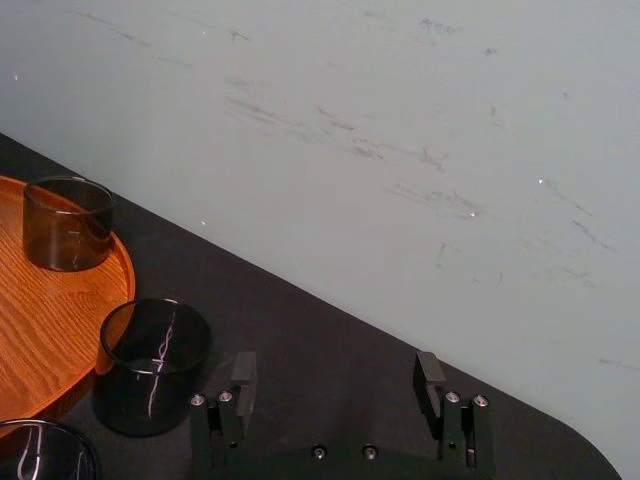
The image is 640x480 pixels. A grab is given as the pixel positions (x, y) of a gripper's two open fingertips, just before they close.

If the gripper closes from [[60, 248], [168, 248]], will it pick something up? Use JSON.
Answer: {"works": false, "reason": "finger_hits_object"}

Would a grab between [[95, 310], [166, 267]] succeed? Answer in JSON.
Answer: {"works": false, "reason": "off_balance"}

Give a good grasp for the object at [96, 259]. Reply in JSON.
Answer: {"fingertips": [[5, 225], [124, 232]]}

